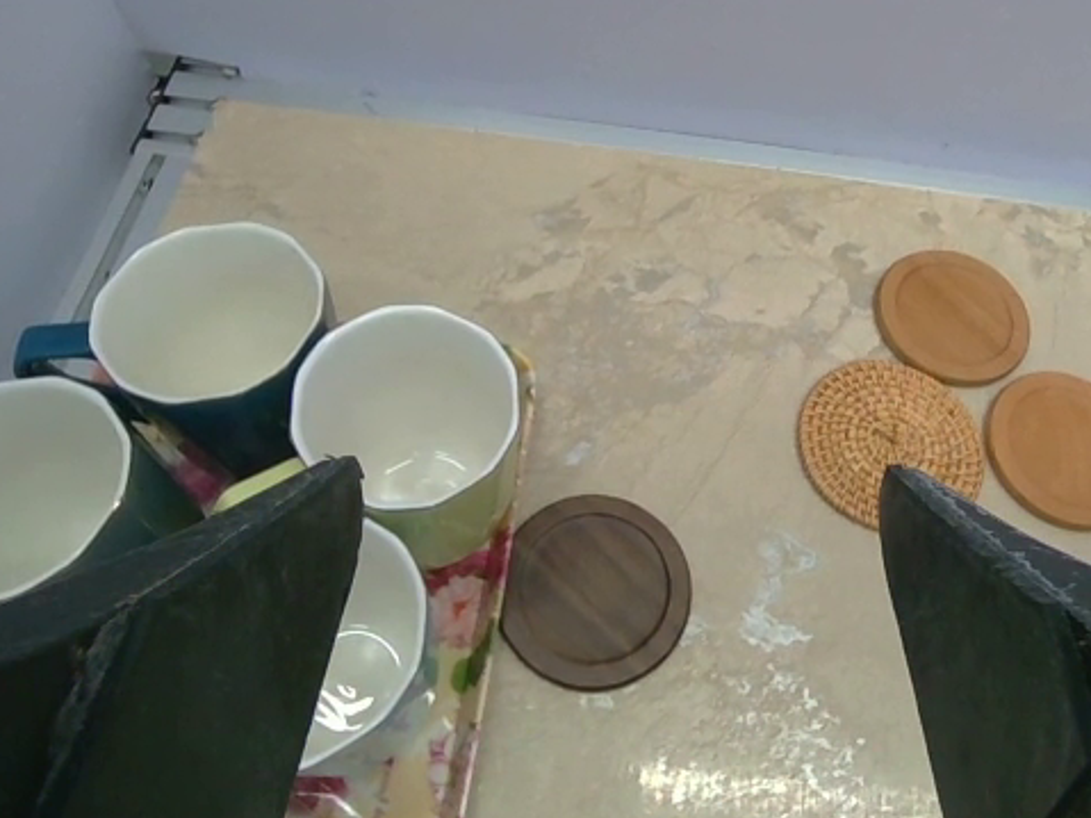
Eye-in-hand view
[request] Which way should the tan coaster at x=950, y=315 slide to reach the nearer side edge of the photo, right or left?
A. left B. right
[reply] B.
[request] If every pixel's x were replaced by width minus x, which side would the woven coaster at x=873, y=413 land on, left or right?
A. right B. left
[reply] B.
